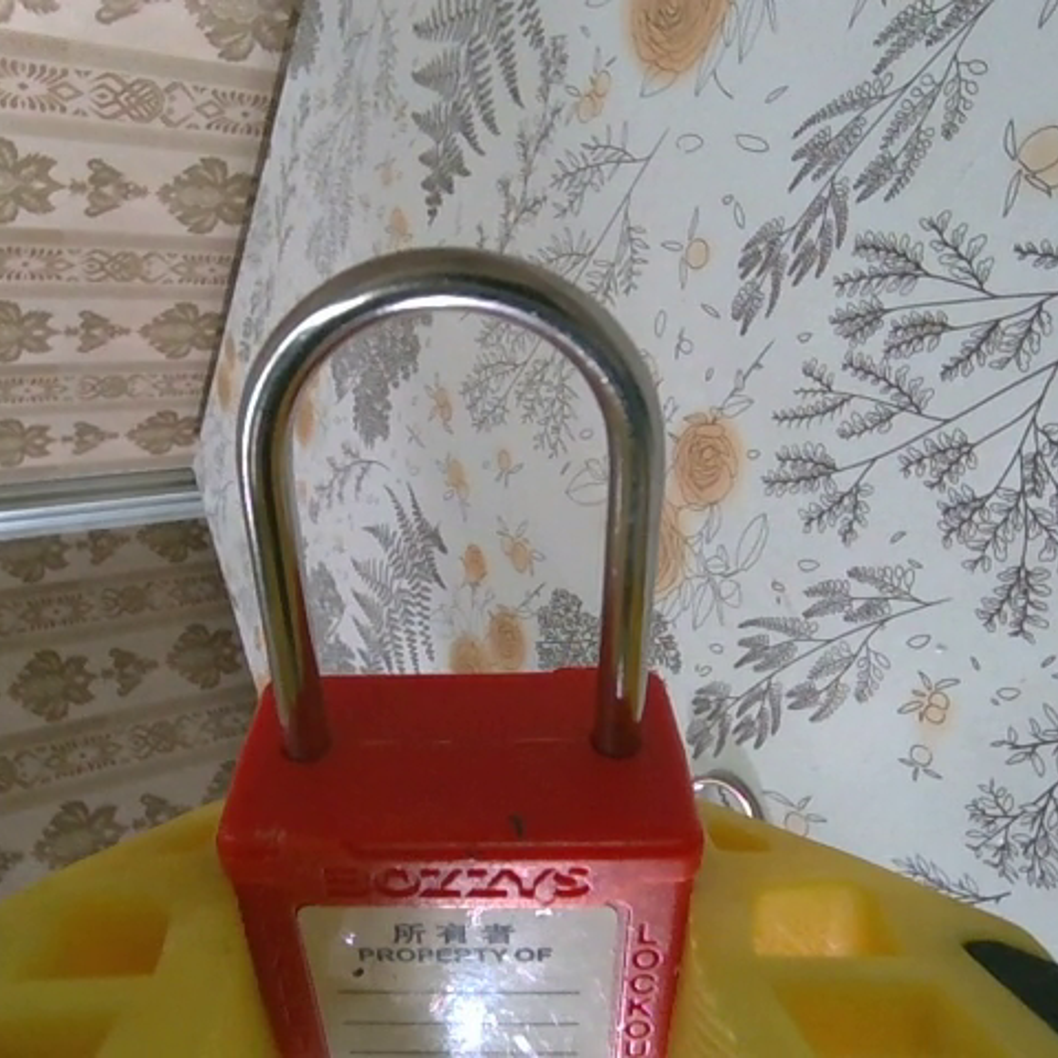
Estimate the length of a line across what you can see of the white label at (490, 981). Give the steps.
Physical span ≈ 2.8 cm
Opposite edges: (314, 981), (616, 981)
Span in pixels = 616 - 314 = 302 px
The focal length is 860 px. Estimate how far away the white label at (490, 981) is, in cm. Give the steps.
Distance = focal length · physical span / span in pixels = 860 · 2.8 / 302 = 8.0 cm
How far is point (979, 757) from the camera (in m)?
0.210
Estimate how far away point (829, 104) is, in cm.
22.3
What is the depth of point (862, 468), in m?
0.229
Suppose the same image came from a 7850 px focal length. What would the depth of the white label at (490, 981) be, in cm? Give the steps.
Distance = focal length · physical span / span in pixels = 7850 · 2.8 / 302 = 72.8 cm
